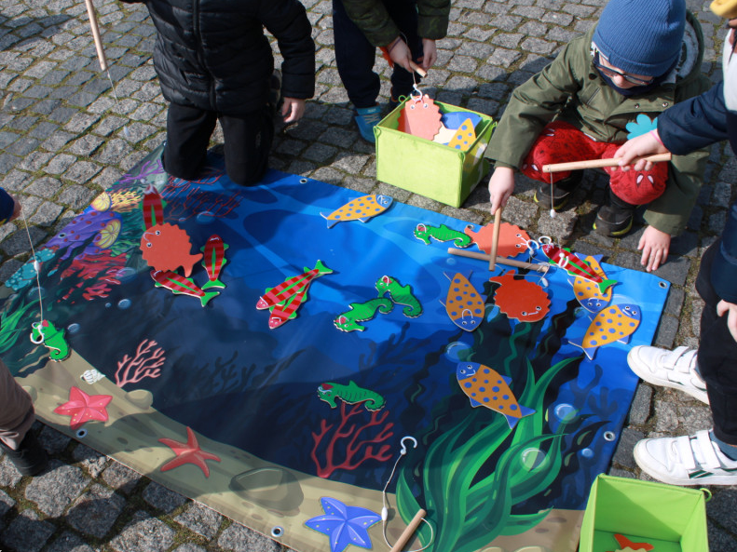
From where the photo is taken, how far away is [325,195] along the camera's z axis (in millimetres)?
3386

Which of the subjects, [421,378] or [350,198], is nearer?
[421,378]

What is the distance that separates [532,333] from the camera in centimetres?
270

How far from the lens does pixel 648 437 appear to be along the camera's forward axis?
2.38 metres

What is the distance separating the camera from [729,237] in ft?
5.77

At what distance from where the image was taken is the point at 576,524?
84.7 inches

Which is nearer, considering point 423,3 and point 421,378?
point 421,378

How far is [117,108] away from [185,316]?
6.09 ft

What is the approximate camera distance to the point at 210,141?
3759mm

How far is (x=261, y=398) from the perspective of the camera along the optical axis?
2.55 metres

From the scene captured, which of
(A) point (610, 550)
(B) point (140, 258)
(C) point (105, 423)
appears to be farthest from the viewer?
(B) point (140, 258)

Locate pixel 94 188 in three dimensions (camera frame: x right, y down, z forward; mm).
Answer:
(-1523, -487, 3484)

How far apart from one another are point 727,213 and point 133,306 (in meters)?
2.80

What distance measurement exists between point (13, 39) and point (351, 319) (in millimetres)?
3790

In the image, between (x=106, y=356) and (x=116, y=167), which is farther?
(x=116, y=167)

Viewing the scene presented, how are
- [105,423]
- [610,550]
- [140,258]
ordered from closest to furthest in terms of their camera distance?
1. [610,550]
2. [105,423]
3. [140,258]

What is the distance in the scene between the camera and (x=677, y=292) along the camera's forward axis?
285cm

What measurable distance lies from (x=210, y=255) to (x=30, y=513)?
1.36 metres

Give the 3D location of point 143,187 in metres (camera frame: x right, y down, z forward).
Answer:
(-1.24, -0.49, 3.45)

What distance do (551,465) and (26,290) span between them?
245 centimetres

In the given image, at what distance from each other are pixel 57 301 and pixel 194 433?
1.03 meters

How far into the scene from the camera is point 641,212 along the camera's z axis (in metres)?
3.19

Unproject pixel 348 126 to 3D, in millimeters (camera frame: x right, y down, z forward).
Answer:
(-125, -892, 3832)
